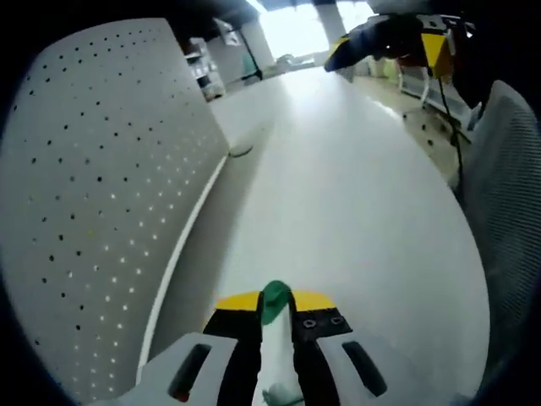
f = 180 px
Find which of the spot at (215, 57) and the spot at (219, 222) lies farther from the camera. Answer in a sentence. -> Of the two, the spot at (215, 57) and the spot at (219, 222), the farther is the spot at (215, 57).
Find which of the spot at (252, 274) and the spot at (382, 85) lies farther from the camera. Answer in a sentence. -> Of the two, the spot at (252, 274) and the spot at (382, 85), the farther is the spot at (382, 85).
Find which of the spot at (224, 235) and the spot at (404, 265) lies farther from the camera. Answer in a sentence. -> Of the two, the spot at (224, 235) and the spot at (404, 265), the farther is the spot at (224, 235).
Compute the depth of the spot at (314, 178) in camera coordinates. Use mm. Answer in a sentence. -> The distance between the camera and the spot at (314, 178) comes out to 243 millimeters.
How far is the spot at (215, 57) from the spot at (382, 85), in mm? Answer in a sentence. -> Going straight from the spot at (215, 57) to the spot at (382, 85) covers 4033 millimeters.
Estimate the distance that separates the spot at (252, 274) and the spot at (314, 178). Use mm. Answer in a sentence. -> The segment joining the spot at (252, 274) and the spot at (314, 178) has a length of 150 millimeters.
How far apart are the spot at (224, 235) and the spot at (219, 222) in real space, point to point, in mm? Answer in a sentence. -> Taking depth into account, the spot at (224, 235) and the spot at (219, 222) are 27 millimeters apart.
